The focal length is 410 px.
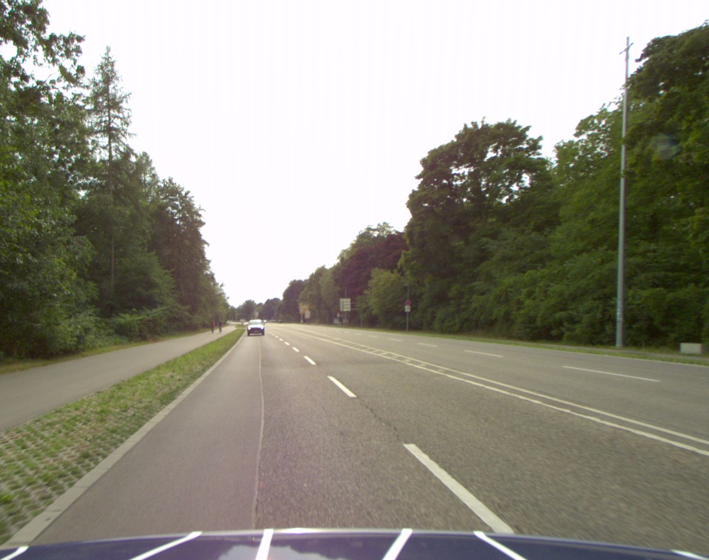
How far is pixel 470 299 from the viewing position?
3795cm

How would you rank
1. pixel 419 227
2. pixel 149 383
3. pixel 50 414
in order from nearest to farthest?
1. pixel 50 414
2. pixel 149 383
3. pixel 419 227

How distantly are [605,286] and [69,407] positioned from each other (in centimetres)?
2563

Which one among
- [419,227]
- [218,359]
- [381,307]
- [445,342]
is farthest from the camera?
[381,307]

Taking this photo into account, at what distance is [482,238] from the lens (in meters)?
35.4

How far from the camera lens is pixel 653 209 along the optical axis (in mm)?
24921

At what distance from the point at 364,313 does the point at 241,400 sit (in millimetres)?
59882

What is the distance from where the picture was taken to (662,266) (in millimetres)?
24120

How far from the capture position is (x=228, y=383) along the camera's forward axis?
10.3m

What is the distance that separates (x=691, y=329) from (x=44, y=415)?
23092 mm

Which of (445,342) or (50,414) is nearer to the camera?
(50,414)

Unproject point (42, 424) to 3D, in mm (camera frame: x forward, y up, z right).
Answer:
(5545, -2311, -5033)

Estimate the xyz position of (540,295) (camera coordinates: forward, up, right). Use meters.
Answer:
(26.06, -1.06, 10.12)

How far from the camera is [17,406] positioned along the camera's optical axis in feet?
22.1

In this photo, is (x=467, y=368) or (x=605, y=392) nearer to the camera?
(x=605, y=392)

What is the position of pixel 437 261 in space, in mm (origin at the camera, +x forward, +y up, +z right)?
(42530, 1590, 7435)

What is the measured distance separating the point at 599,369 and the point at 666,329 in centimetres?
1024

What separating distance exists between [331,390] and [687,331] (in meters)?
17.4

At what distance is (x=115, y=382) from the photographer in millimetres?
9964

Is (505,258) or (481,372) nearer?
(481,372)

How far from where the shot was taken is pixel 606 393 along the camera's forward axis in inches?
345

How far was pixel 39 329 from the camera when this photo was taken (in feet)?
46.1

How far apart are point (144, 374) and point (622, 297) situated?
68.3 ft
